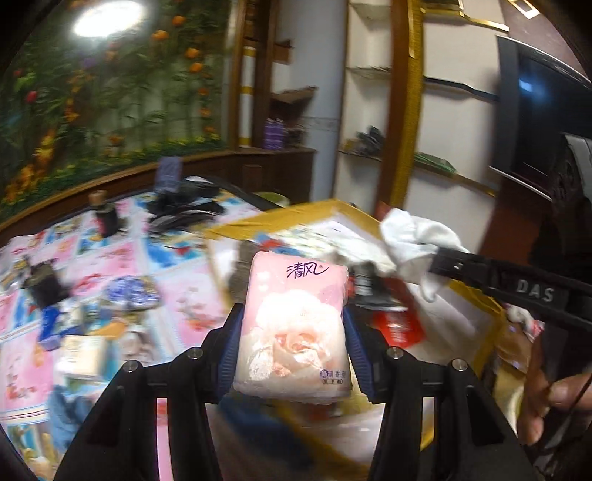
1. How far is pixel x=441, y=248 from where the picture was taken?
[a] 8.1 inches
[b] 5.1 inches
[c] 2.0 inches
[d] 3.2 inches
b
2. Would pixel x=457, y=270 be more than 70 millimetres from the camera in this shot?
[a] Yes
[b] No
a
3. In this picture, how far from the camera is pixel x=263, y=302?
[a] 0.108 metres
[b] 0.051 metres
a
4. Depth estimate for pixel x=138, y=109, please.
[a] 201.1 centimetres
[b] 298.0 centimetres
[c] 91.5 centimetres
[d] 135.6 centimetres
c
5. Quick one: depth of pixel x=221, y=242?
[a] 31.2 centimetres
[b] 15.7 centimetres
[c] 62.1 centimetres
a
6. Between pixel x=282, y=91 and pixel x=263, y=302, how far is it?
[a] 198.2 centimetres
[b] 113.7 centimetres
a
